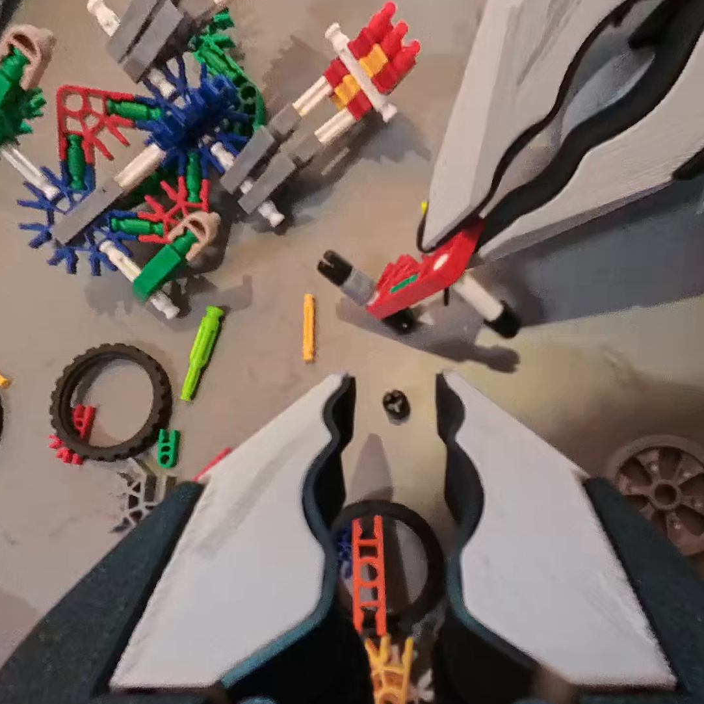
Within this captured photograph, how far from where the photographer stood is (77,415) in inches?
8.24

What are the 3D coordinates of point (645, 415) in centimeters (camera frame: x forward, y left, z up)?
(16.5, -9.8, -2.2)

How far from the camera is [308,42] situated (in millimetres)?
248

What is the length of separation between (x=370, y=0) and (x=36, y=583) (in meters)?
0.269

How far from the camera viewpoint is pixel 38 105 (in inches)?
7.72

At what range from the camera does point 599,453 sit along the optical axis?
16.4 cm

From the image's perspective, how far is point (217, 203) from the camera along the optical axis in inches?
9.11

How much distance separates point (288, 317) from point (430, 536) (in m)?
0.098

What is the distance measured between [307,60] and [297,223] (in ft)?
0.246

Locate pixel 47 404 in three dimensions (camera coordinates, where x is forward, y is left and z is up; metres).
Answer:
(0.218, 0.119, -0.023)

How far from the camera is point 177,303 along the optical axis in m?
0.220

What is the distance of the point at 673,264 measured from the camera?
18.0 centimetres

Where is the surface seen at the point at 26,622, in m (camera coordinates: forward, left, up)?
(0.190, 0.118, -0.099)

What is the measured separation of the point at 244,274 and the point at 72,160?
65 millimetres

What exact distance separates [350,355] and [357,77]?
0.096m

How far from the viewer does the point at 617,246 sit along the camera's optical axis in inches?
7.37

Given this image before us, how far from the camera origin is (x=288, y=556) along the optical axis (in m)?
0.077
